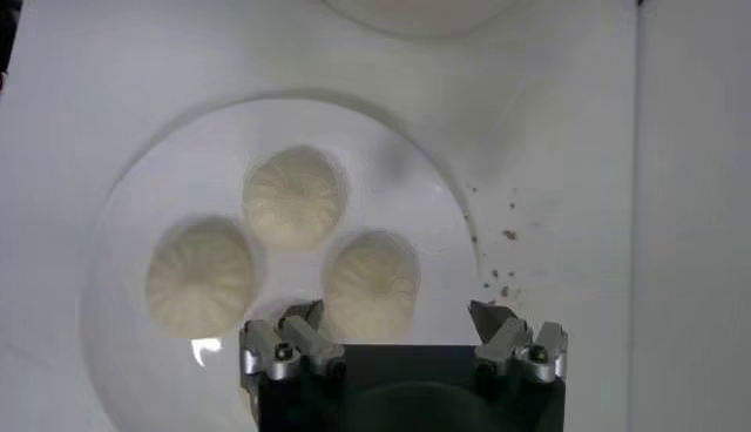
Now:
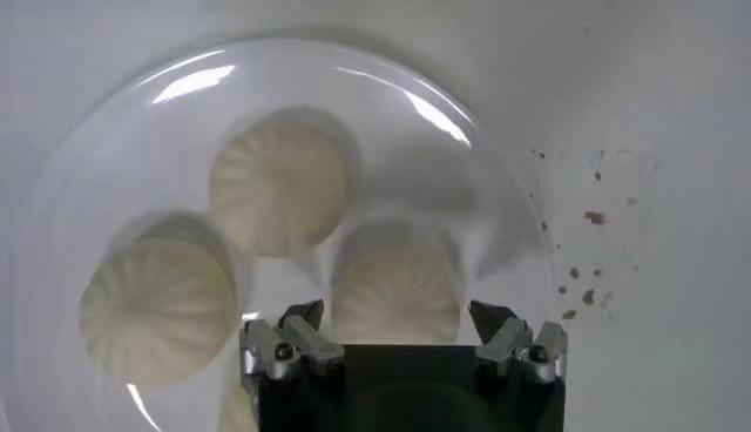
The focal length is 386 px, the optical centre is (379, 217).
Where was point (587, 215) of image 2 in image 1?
[504, 232]
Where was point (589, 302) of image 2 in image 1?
[504, 295]
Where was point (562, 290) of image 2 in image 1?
[486, 285]
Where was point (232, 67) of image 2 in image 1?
[263, 116]
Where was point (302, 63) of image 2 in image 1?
[311, 117]
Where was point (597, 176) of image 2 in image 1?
[512, 206]
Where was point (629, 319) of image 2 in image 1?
[533, 309]
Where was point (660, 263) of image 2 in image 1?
[554, 269]
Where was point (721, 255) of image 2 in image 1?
[594, 265]
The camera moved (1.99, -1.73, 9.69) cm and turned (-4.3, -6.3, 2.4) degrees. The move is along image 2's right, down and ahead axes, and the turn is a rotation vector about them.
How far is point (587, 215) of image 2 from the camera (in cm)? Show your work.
Match in image 1: (504, 232)
Lens distortion: small
Without the rotation = (504, 232) rotated by (4.3, 6.3, -2.4) degrees = (553, 197)
Parallax in x = 553 - 587 = -34 px
Pixels from centre = 553 - 379 = 174 px
Depth = (focal length · move right - pixels from centre · move ahead) / parallax = (386 · 1.99 - 174 · 9.69) / (-34) = (768.14 - 1686.06) / (-34) = -917.92 / (-34) = 27.0 cm
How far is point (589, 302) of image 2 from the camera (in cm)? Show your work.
Match in image 1: (504, 295)
Lens distortion: small
Without the rotation = (504, 295) rotated by (4.3, 6.3, -2.4) degrees = (554, 262)
Parallax in y = 262 - 302 = -40 px
Pixels from centre = 262 - 217 = 45 px
Depth = (focal length · move down - pixels from centre · move ahead) / parallax = (386 · (-1.73) - 45 · 9.69) / (-40) = (-667.78 - 436.05) / (-40) = -1103.83 / (-40) = 27.6 cm
